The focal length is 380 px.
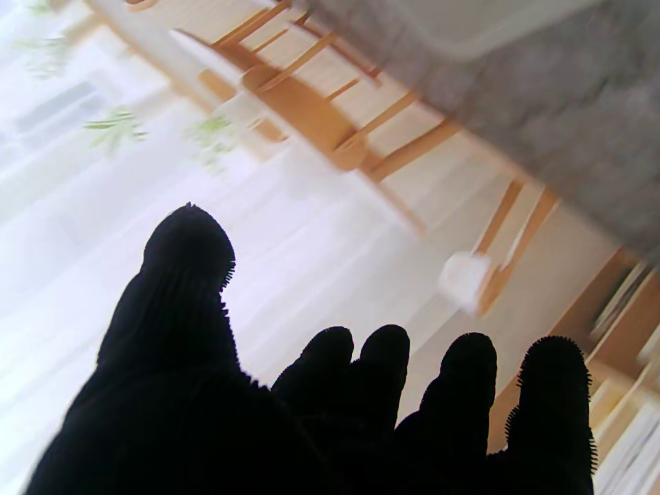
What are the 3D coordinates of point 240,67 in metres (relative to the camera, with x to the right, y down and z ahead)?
(-0.101, -0.206, 0.431)

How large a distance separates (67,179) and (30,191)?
0.038 metres

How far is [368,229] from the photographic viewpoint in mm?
342

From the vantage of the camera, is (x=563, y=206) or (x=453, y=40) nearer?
(x=453, y=40)

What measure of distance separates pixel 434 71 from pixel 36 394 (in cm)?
43.6

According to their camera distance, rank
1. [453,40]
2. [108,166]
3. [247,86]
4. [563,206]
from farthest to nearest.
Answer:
[247,86] > [108,166] > [563,206] > [453,40]

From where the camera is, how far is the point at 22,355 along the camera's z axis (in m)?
0.311

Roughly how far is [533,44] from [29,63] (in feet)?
1.902

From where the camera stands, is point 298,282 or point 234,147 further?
point 234,147

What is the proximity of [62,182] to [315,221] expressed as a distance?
0.859 ft

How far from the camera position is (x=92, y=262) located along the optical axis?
34.0cm

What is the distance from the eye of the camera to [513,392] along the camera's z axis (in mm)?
284

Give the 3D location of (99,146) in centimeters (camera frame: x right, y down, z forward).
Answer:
(-24.2, -10.6, 39.6)

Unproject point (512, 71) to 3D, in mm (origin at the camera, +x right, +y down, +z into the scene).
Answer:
(130, -125, 266)

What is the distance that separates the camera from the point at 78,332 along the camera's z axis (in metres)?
0.315

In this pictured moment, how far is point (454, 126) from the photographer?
388 millimetres

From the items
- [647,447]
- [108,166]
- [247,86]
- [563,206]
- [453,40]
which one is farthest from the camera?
[247,86]

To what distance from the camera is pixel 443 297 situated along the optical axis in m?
0.316

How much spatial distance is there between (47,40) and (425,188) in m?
0.528

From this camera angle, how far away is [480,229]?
343 millimetres

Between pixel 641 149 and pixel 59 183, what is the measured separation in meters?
0.490

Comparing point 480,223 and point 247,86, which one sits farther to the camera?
point 247,86

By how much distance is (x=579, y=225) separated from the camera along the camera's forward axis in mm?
344
